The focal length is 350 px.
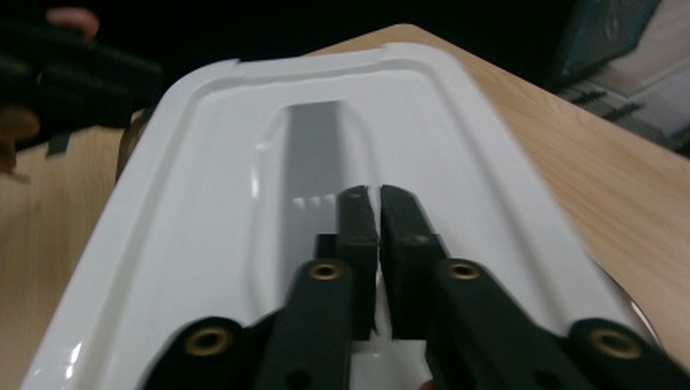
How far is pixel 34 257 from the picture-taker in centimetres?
30.7

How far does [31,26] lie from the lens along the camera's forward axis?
21.3 cm

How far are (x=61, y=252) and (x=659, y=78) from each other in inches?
85.25

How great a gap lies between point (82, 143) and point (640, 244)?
1.866ft

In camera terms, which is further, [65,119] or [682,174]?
[682,174]

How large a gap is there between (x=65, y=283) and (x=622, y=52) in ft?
6.871

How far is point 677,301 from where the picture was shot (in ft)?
0.785

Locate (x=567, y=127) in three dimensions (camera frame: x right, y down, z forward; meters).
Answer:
(0.236, -0.072, 0.369)

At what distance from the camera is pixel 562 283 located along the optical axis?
9.1cm

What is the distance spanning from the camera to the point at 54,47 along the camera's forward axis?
0.697 feet

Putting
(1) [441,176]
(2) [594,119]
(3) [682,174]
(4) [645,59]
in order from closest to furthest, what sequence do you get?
(1) [441,176], (3) [682,174], (2) [594,119], (4) [645,59]

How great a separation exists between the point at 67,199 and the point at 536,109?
1.667 ft

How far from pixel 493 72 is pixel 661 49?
192.0 cm

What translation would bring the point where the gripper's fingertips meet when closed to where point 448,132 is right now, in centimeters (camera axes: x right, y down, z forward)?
(3.8, -3.7, 4.7)

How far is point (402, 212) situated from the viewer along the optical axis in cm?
8.4

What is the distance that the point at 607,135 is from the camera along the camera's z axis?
1.169 ft

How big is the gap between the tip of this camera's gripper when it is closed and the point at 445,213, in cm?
2.7

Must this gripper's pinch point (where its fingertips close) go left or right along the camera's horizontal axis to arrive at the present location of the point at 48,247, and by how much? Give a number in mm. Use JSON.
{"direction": "left", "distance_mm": 274}

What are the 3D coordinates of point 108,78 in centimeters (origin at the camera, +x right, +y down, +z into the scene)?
(-15.0, -7.5, 22.4)

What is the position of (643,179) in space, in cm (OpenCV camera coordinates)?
(26.9, -1.5, 31.4)

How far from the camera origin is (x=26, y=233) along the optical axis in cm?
32.8

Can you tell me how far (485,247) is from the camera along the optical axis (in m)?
0.106

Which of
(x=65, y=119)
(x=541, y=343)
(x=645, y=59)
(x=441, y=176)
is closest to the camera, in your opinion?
(x=541, y=343)

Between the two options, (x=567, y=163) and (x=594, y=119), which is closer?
(x=567, y=163)

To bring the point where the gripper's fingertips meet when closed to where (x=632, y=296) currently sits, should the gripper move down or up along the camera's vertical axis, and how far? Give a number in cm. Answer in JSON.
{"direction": "down", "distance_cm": 6.2}

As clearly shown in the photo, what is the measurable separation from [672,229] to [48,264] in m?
0.516

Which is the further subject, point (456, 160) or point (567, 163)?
point (567, 163)
